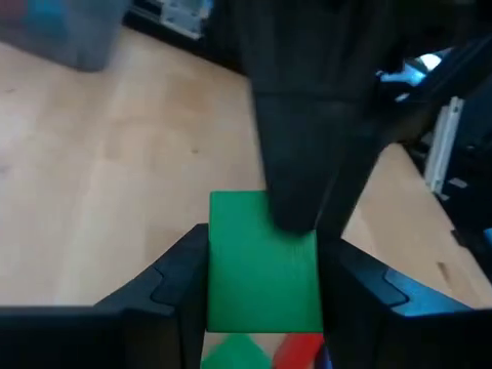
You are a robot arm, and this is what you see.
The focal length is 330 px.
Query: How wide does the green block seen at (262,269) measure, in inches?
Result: 1.1 in
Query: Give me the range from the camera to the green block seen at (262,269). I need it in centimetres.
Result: 8.5 cm
